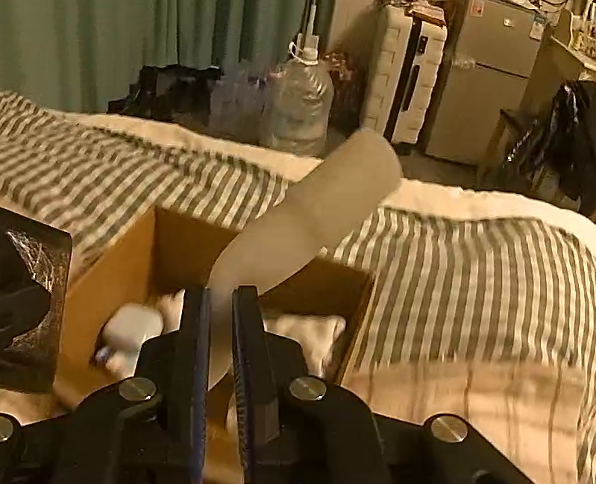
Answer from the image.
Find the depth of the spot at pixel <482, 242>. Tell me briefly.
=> The camera sees the spot at pixel <482, 242> at a depth of 53.4 cm.
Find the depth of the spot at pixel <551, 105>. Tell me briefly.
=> The camera sees the spot at pixel <551, 105> at a depth of 126.0 cm.
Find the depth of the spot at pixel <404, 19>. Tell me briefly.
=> The camera sees the spot at pixel <404, 19> at a depth of 166.5 cm.
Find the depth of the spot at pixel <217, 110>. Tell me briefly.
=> The camera sees the spot at pixel <217, 110> at a depth of 193.2 cm.
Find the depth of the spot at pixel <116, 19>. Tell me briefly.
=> The camera sees the spot at pixel <116, 19> at a depth of 166.3 cm.
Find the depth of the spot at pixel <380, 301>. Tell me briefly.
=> The camera sees the spot at pixel <380, 301> at a depth of 47.8 cm.
